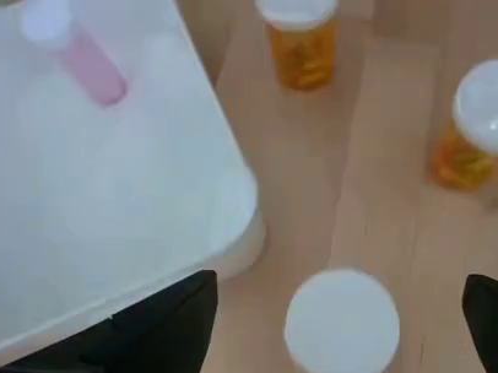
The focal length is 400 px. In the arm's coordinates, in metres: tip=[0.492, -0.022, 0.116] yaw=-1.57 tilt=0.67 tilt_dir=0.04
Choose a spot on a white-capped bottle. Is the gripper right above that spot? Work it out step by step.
White-capped bottle: at (341, 328)
Where the gripper would land: (336, 312)
Offset right in the picture ~ 0.002 m
Offset up in the picture ~ -0.006 m
Picture right, in the arm's axes = (cos(yaw), sin(yaw)) = (cos(-1.57), sin(-1.57)) = (0.001, -1.000)
Picture up, in the arm's axes = (-sin(yaw), cos(yaw)) = (1.000, 0.001)
Move = offset right * picture right + offset up * picture up = 0.002 * (0.001, -1.000) + (-0.006) * (1.000, 0.001) = (-0.006, -0.002) m
Target = tip + move = (0.492, -0.022) + (-0.006, -0.002) = (0.486, -0.024) m
Distance to move = sqrt((-0.006)**2 + (-0.002)**2) = 0.006 m
Lined up (within 0.02 m)? 0.006 < 0.02, so yes
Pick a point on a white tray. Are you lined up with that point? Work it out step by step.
White tray: at (58, 195)
Where the gripper would land: (336, 312)
Offset right in the picture ~ -0.166 m
Offset up in the picture ~ 0.077 m
Picture right, in the arm's axes = (cos(yaw), sin(yaw)) = (cos(-1.57), sin(-1.57)) = (0.001, -1.000)
Picture up, in the arm's axes = (-sin(yaw), cos(yaw)) = (1.000, 0.001)
Move = offset right * picture right + offset up * picture up = -0.166 * (0.001, -1.000) + 0.077 * (1.000, 0.001) = (0.077, 0.166) m
Target = tip + move = (0.492, -0.022) + (0.077, 0.166) = (0.569, 0.144) m
Distance to move = sqrt(0.077**2 + 0.166**2) = 0.183 m
Lined up (within 0.02 m)? 0.183 >= 0.02, so no
